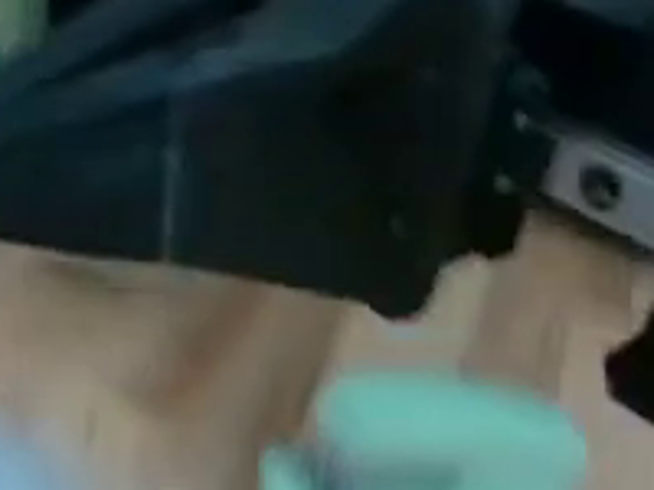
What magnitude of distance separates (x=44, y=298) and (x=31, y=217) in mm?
253

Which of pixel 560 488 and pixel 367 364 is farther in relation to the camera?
pixel 367 364

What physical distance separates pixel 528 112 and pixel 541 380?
12.42 inches

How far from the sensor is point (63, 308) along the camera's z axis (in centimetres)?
38.7

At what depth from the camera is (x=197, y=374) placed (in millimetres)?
388

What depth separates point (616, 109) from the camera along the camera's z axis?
0.595 feet

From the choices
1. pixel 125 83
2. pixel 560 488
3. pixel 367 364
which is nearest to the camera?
pixel 125 83

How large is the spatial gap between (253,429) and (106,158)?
0.801ft

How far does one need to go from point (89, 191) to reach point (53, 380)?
222mm

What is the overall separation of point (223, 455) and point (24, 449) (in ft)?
0.23

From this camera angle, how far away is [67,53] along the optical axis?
5.76 inches

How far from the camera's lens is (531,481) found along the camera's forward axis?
380 mm

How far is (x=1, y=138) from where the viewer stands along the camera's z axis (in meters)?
0.14

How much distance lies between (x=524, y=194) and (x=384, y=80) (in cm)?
3.6

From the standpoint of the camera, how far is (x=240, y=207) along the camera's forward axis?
0.16 metres

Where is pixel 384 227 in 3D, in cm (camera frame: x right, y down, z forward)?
(0.8, -0.3, 17.8)

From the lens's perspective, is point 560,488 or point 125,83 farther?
point 560,488

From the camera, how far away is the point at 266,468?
356mm

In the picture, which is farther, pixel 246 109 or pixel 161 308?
pixel 161 308

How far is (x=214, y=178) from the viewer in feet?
0.52

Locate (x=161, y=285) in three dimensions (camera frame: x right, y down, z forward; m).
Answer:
(-0.067, 0.016, 0.424)

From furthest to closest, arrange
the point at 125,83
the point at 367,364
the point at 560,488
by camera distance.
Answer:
1. the point at 367,364
2. the point at 560,488
3. the point at 125,83

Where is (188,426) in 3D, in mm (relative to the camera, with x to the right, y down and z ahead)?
(-48, 63, 364)
